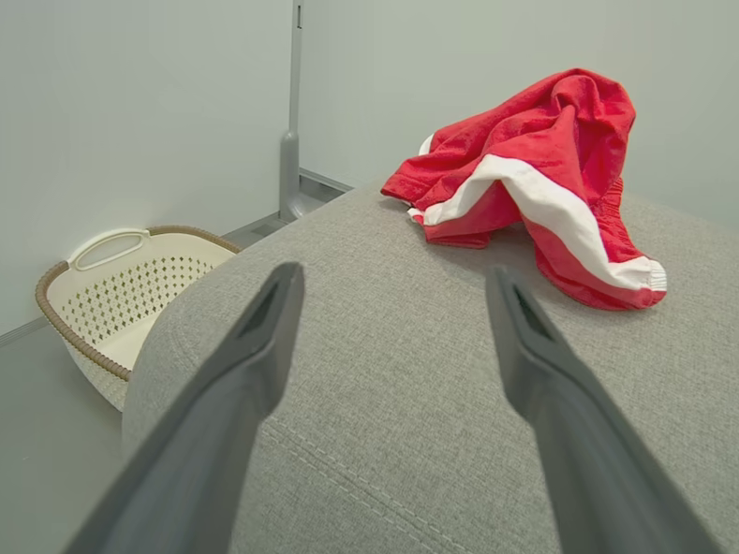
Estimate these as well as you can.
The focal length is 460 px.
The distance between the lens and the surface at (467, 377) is 25.8 centimeters.
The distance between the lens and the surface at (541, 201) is 27.2 centimeters.
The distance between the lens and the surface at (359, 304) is 29.5 centimeters.
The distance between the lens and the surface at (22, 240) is 54.9 centimeters.
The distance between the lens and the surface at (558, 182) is 27.7 centimeters.
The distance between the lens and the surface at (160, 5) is 55.6 centimeters.
